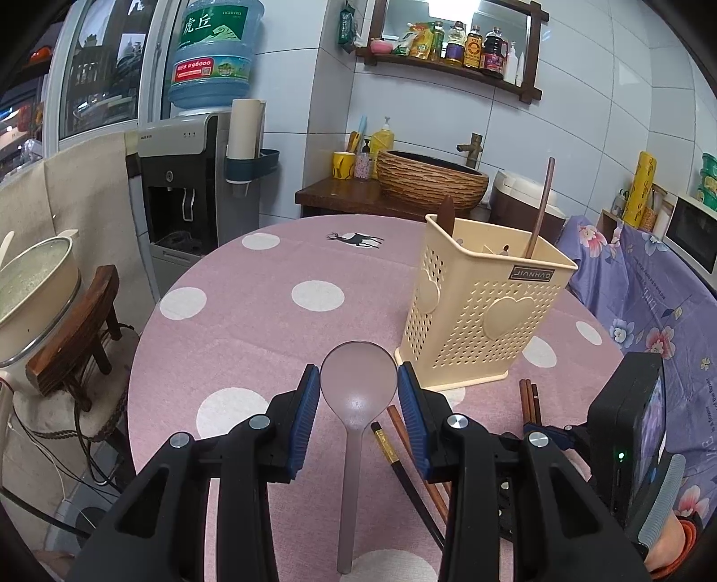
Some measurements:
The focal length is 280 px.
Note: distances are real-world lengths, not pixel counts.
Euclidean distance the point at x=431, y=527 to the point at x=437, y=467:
15cm
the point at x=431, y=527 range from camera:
15cm
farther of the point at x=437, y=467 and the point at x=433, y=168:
the point at x=433, y=168
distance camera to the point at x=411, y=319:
25cm
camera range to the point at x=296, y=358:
27cm
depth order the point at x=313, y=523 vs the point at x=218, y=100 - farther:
the point at x=218, y=100
